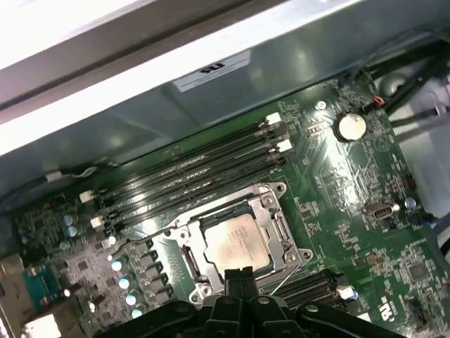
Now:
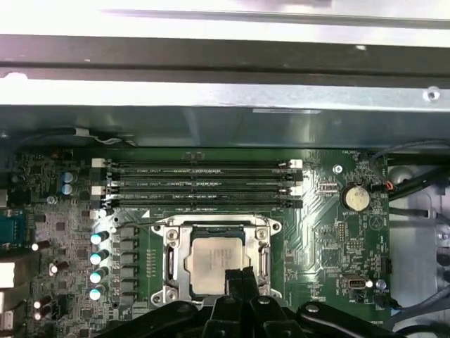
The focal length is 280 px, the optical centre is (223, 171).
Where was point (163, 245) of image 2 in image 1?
[179, 247]
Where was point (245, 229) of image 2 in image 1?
[250, 202]
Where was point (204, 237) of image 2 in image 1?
[214, 225]
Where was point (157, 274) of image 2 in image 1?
[185, 276]
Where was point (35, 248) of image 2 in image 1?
[67, 293]
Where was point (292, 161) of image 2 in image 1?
[268, 118]
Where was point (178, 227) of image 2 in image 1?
[186, 226]
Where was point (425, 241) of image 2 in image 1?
[443, 141]
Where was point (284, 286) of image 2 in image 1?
[311, 241]
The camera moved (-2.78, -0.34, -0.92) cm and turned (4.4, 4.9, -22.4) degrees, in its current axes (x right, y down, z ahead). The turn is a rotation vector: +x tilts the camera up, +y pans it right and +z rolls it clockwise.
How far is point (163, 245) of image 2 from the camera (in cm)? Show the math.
In image 1: (179, 247)
Lens distortion: small
With the camera's turn undone = (179, 247) rotated by (-4.4, -4.9, 22.4) degrees = (122, 244)
Shift in x = 122 - 163 = -41 px
Pixels from centre = 122 - 223 = -101 px
Depth = (focal length × move right - pixels from centre × move ahead) / shift = (280 × (-2.78) - (-101) × (-0.92)) / (-41) = (-778.4 - 92.92) / (-41) = -871.32 / (-41) = 21.3 cm
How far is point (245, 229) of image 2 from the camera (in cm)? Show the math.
In image 1: (250, 202)
Lens distortion: small
With the camera's turn undone = (250, 202) rotated by (-4.4, -4.9, 22.4) degrees = (209, 227)
Shift in x = 209 - 245 = -36 px
Pixels from centre = 209 - 223 = -14 px
Depth = (focal length × move right - pixels from centre × move ahead) / shift = (280 × (-2.78) - (-14) × (-0.92)) / (-36) = (-778.4 - 12.88) / (-36) = -791.28 / (-36) = 22.0 cm
